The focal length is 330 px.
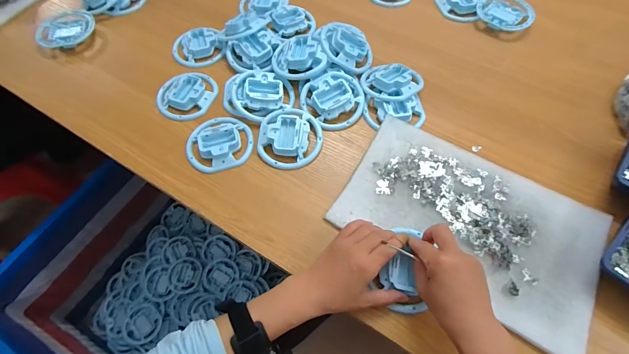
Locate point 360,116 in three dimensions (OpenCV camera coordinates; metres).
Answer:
(0.075, -0.099, 0.546)

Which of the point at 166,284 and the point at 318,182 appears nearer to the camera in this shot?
the point at 318,182

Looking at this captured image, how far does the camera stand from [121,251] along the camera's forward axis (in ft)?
3.347

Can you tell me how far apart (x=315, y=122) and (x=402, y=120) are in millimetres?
137

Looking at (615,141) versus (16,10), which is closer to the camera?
(615,141)

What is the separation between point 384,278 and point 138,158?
0.408m

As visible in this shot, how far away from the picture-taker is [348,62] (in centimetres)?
56.7

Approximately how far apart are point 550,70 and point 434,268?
1.542 feet

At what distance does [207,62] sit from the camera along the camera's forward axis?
1.989 feet

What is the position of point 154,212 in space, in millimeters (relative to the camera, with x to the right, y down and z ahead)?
(-511, 115, 1058)

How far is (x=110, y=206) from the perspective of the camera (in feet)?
2.940

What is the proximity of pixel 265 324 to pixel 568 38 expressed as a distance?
71.2 centimetres

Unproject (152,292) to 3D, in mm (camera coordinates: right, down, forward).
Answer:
(-463, 330, 943)

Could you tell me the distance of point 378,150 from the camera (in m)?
0.507

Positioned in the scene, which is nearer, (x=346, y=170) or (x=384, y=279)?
(x=384, y=279)

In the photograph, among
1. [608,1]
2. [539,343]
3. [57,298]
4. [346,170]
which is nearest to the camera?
[539,343]

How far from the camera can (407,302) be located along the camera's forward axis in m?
0.401

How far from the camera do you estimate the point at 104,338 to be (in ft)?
3.088

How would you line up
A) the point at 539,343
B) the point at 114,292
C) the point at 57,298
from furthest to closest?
the point at 114,292
the point at 57,298
the point at 539,343

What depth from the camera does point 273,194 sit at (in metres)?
0.490

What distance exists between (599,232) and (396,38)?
1.514 feet

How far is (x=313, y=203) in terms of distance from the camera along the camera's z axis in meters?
0.480

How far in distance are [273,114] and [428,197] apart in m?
0.268
